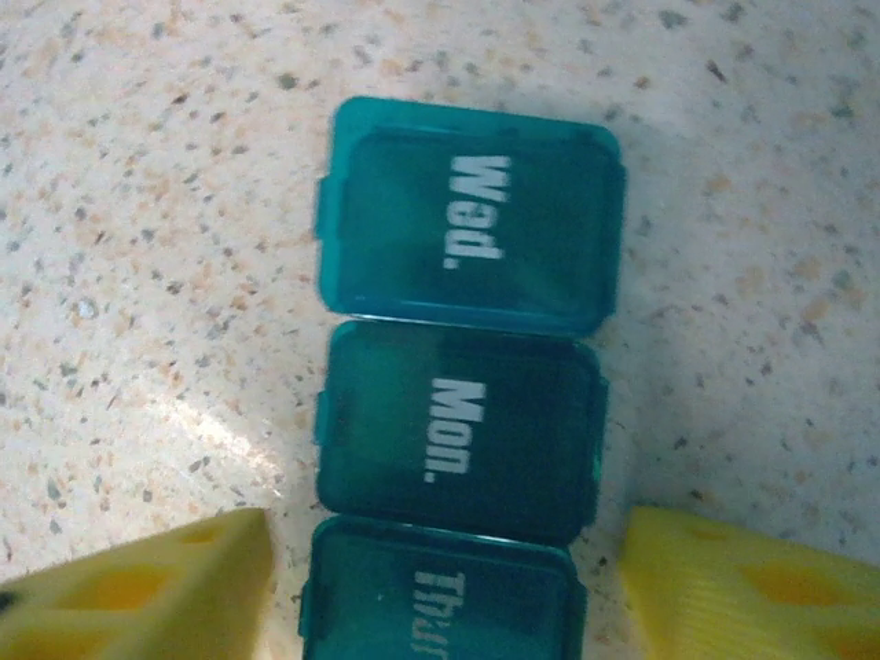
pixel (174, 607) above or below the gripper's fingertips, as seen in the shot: below
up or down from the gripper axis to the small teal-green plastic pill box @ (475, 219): up
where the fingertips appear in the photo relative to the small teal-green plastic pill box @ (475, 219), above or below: below
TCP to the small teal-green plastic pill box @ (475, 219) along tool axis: 1 cm
